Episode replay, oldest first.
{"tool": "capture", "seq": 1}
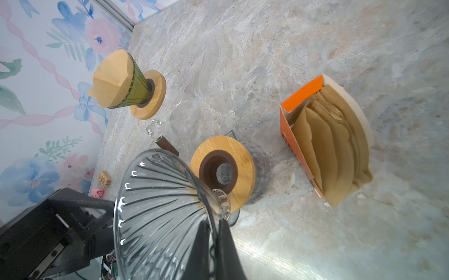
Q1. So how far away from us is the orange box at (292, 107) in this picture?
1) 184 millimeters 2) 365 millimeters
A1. 1

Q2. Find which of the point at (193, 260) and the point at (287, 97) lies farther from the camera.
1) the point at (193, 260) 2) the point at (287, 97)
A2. 2

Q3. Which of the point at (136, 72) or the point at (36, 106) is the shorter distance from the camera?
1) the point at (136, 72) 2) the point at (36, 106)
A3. 1

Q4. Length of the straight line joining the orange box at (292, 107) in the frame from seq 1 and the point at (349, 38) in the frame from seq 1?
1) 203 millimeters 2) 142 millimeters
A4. 1

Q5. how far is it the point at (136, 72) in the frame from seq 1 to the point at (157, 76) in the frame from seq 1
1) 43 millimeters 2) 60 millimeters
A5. 2

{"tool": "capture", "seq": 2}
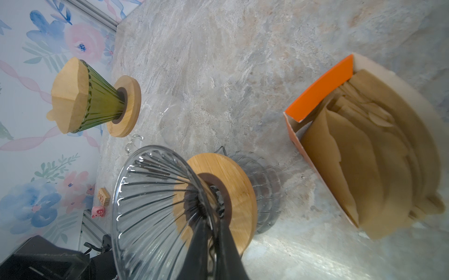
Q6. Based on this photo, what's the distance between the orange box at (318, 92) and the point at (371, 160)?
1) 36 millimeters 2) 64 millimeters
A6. 2

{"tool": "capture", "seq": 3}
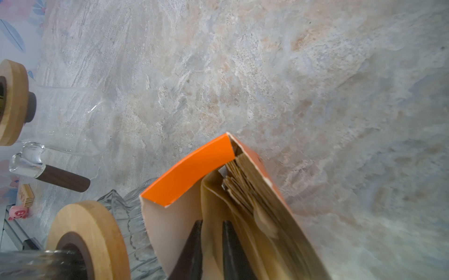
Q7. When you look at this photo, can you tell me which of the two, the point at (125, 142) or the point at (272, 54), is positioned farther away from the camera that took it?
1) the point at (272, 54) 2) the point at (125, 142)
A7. 2

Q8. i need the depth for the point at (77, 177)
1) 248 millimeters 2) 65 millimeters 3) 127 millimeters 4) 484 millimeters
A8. 1

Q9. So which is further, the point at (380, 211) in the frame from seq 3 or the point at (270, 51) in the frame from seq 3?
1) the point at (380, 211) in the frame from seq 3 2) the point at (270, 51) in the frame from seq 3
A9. 2

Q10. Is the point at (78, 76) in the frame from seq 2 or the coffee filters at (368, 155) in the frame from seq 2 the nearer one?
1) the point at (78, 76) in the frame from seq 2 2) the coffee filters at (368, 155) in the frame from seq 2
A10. 2

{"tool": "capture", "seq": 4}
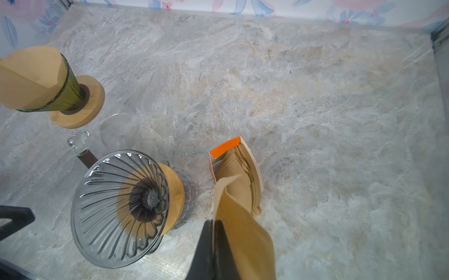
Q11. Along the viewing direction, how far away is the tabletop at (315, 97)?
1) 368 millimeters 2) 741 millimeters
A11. 1

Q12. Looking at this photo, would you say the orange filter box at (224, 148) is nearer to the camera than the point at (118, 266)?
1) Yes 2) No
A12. 2

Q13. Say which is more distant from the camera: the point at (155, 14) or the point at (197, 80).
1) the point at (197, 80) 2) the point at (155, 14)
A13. 2

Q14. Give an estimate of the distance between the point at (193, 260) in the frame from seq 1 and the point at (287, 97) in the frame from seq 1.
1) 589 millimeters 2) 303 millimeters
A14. 2

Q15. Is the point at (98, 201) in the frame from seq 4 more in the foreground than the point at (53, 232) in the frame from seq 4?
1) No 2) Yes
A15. 2

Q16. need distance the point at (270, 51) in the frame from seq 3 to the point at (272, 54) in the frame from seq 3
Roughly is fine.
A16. 3 millimeters

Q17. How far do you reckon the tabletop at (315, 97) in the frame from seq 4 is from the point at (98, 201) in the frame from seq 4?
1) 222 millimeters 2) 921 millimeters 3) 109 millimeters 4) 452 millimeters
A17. 4

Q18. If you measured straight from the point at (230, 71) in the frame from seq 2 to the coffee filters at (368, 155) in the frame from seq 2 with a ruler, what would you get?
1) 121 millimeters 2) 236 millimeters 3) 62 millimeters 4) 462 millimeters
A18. 2

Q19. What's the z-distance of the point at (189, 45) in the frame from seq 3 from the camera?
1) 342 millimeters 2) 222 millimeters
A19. 2

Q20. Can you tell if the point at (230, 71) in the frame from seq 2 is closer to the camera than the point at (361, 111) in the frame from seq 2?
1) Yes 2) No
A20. 2

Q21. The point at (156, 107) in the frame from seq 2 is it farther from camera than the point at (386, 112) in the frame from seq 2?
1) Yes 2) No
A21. 1

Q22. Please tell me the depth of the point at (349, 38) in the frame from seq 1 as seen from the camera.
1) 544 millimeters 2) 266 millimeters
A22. 2

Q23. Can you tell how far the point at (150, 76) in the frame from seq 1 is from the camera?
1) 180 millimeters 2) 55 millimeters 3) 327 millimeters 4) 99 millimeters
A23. 3

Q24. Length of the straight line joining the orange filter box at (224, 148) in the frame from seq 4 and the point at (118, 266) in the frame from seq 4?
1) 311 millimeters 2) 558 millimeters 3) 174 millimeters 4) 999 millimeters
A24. 3

